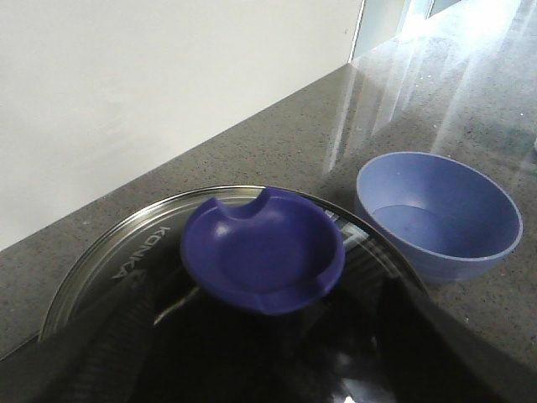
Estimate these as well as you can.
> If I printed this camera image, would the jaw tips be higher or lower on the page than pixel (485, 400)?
higher
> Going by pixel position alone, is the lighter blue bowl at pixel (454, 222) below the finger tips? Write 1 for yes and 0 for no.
0
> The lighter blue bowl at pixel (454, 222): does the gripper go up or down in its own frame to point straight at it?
down
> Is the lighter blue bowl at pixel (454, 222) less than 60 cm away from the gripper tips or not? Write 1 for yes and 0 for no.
1
